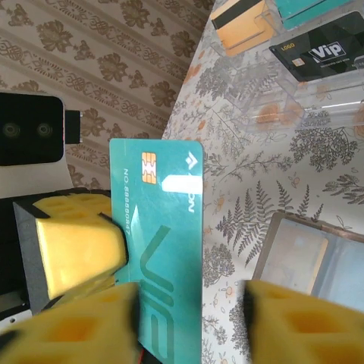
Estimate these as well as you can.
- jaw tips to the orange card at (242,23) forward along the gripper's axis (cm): 31
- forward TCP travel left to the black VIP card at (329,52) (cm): 21
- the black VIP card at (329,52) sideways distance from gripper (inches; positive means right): 5
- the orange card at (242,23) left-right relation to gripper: right
